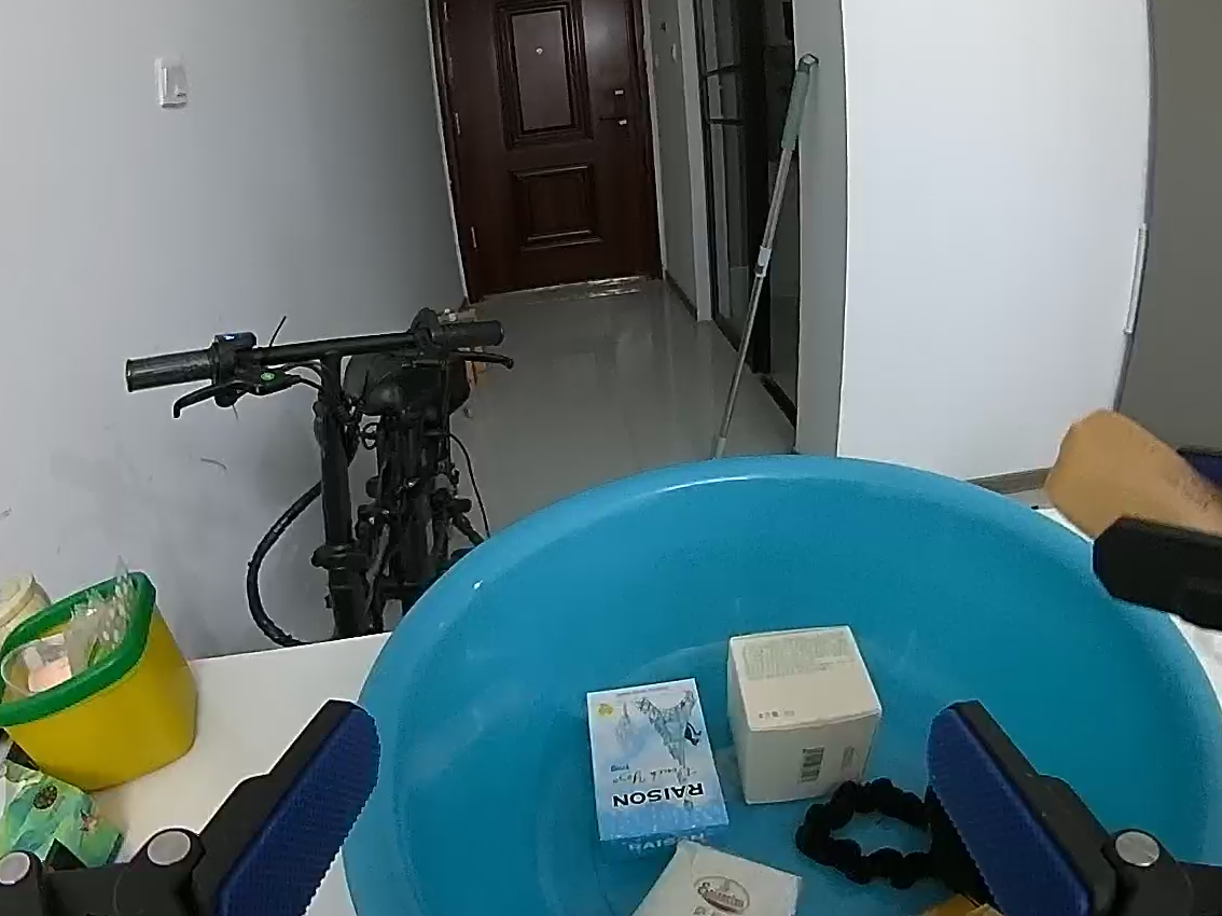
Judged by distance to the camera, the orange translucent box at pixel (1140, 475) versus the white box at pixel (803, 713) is closer.
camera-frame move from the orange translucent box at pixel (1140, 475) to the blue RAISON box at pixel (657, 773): 0.11m to the left, 0.13m down and 0.16m forward
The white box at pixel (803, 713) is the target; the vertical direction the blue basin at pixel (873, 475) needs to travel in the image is down.
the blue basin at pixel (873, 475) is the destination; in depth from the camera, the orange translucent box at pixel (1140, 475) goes farther
